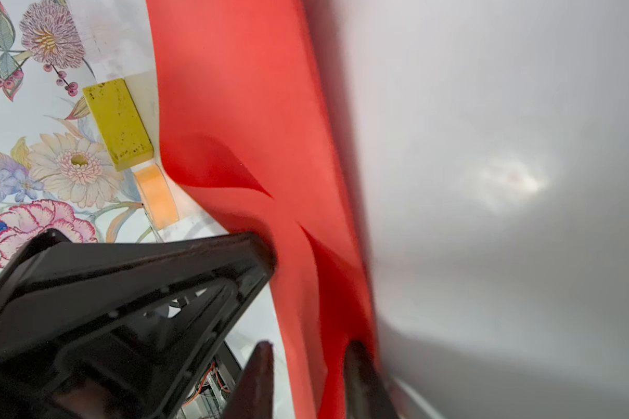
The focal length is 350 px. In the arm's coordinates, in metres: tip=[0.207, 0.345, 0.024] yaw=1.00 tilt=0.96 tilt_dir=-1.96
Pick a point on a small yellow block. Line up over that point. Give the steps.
Small yellow block: at (118, 124)
Where the gripper would land: (325, 343)
Error right in the picture ~ -0.235 m
Error up in the picture ~ -0.038 m (as if seen from straight overhead; perspective puts the point's pixel above the landing spot)
Picture right, in the arm's axes = (cos(yaw), sin(yaw)) = (cos(1.00), sin(1.00)) = (0.540, 0.841)
Picture up, in the arm's axes = (-sin(yaw), cos(yaw)) = (-0.841, 0.540)
Move = error right * picture right + error up * picture up = -0.235 * (0.540, 0.841) + (-0.038) * (-0.841, 0.540) = (-0.095, -0.218) m
Target = tip + move = (0.207, 0.345) + (-0.095, -0.218) = (0.112, 0.127) m
Length of the move = sqrt((-0.095)**2 + (-0.218)**2) = 0.238 m
Lined up before moving (within 0.02 m)? 0.238 >= 0.02, so no
